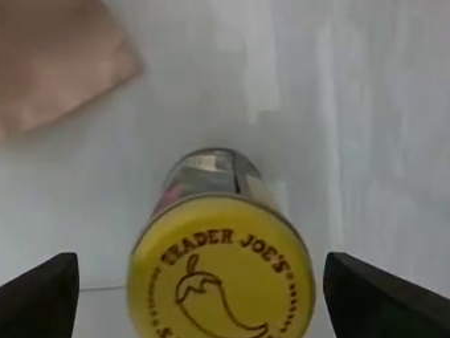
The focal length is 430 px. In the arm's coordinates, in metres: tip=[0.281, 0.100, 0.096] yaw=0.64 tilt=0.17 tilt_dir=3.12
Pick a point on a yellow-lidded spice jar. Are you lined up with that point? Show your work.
Yellow-lidded spice jar: pixel (224, 288)
Going straight down, the gripper lands at: (207, 272)
Error right in the picture: about 0.004 m
Error up in the picture: about -0.004 m
Picture right, in the arm's axes = (cos(yaw), sin(yaw)) = (cos(0.64), sin(0.64)) = (0.802, 0.597)
Picture up, in the arm's axes = (-sin(yaw), cos(yaw)) = (-0.597, 0.802)
Move = error right * picture right + error up * picture up = 0.004 * (0.802, 0.597) + (-0.004) * (-0.597, 0.802) = (0.006, -0.001) m
Target = tip + move = (0.281, 0.100) + (0.006, -0.001) = (0.287, 0.099) m
Distance to move = sqrt(0.006^2 + (-0.001)^2) = 0.006 m
Lined up (within 0.02 m)? 0.006 < 0.02, so yes
